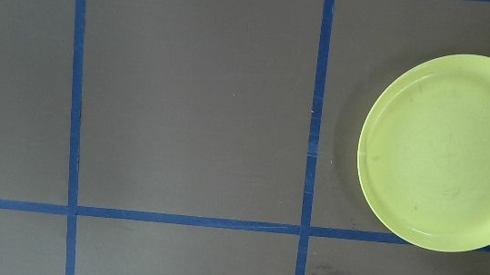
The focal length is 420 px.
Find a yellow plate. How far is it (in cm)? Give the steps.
Pixel: (437, 149)
Edges: (437, 58), (437, 250)
Size in the image = 250 − 58 = 192 px
Actual size ≈ 18.1 cm
Depth = focal length × actual size ÷ size in the image = 420 × 18.1 ÷ 192 = 39.6 cm
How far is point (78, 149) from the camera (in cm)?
43.3
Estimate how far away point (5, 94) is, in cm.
43.0
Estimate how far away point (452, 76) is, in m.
0.393
